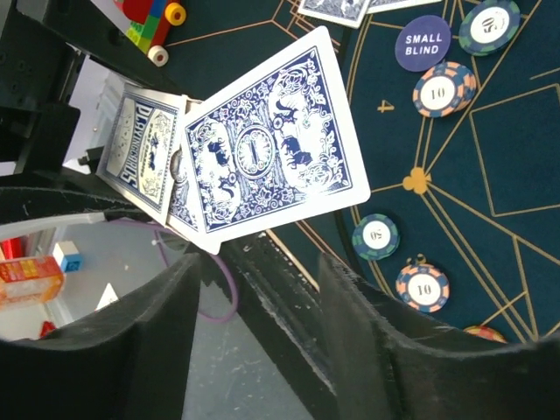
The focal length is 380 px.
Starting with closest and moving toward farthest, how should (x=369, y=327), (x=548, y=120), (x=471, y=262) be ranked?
(x=369, y=327), (x=548, y=120), (x=471, y=262)

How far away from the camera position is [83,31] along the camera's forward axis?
16.5 centimetres

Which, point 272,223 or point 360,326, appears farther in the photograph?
point 272,223

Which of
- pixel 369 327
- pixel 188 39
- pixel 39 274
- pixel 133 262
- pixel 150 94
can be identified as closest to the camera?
pixel 369 327

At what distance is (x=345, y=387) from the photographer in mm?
101

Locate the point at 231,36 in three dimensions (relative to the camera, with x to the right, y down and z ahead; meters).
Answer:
(-0.062, -0.222, 0.484)

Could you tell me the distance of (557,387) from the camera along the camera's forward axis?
1.37 inches

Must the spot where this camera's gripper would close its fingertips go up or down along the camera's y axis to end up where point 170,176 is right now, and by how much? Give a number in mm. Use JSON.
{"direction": "up", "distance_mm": 45}

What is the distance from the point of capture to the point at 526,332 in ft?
0.999

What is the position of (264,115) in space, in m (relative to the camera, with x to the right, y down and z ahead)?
(-0.006, -0.037, 0.148)

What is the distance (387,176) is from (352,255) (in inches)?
3.47

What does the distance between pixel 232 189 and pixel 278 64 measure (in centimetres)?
5.3

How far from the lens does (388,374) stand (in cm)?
6.7

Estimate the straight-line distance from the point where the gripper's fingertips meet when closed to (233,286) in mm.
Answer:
352

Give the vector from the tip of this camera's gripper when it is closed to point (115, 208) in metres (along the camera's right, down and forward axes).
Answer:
(-0.089, -0.029, 0.073)

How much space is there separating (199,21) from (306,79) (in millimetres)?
456

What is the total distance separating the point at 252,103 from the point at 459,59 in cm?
25.2

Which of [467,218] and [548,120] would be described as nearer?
[548,120]

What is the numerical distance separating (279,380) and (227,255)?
0.167 meters

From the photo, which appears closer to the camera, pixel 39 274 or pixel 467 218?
pixel 467 218

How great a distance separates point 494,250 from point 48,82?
0.334 metres

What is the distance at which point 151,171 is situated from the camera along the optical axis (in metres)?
0.200

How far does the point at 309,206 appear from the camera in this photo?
136 mm

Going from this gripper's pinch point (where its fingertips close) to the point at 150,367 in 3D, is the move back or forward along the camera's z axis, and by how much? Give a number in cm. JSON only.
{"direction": "back", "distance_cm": 7.4}

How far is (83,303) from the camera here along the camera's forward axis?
2.450 ft

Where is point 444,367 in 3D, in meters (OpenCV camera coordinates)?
(0.020, 0.020, 0.048)

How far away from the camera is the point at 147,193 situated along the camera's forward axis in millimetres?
203
